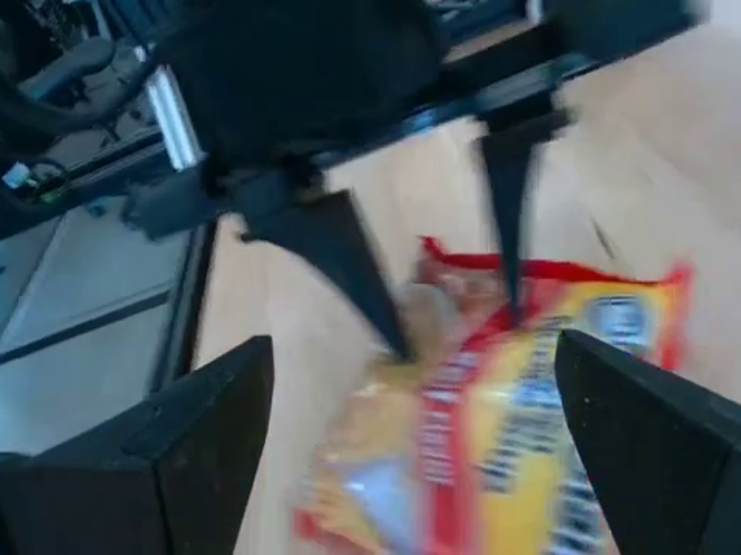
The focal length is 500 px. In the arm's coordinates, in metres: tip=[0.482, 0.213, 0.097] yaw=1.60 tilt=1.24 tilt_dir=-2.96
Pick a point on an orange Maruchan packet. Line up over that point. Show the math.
Orange Maruchan packet: at (448, 475)
Going straight down, the gripper lands at: (491, 503)
Offset right in the image ~ -0.013 m
Offset up in the image ~ 0.010 m
Image right, in the arm's axes = (cos(yaw), sin(yaw)) = (cos(1.60), sin(1.60)) = (-0.029, 1.000)
Image up, in the arm's axes = (-sin(yaw), cos(yaw)) = (-1.000, -0.029)
Move = offset right * image right + offset up * image up = -0.013 * (-0.029, 1.000) + 0.010 * (-1.000, -0.029) = (-0.010, -0.013) m
New position = tip + move = (0.482, 0.213) + (-0.010, -0.013) = (0.472, 0.200) m
Length of the move = sqrt((-0.010)**2 + (-0.013)**2) = 0.016 m
Lined up before the move (within 0.02 m)? 0.016 < 0.02, so yes
